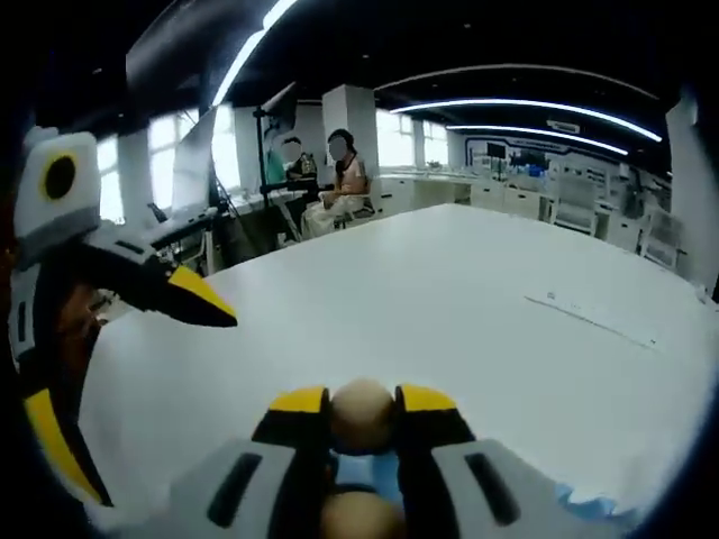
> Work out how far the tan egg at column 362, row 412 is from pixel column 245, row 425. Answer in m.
0.109 m
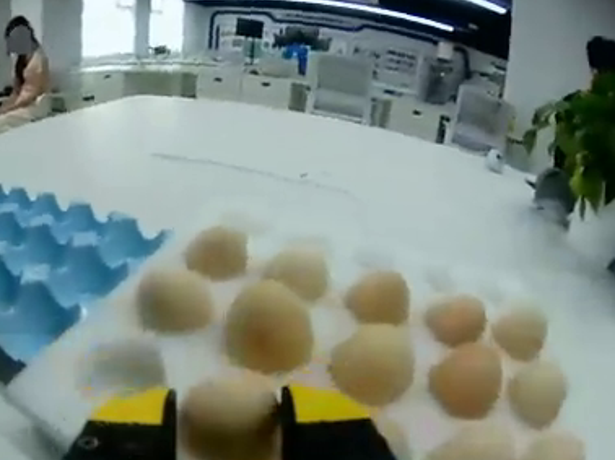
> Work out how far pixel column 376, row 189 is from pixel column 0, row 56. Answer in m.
5.208 m
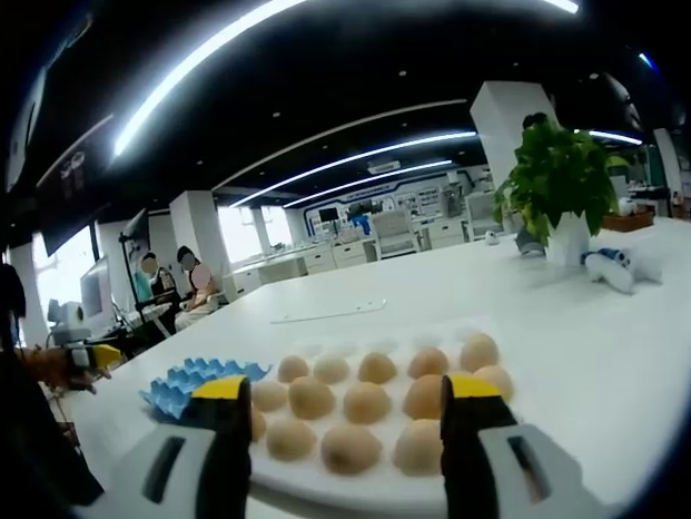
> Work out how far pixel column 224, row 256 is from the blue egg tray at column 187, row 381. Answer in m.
4.764 m
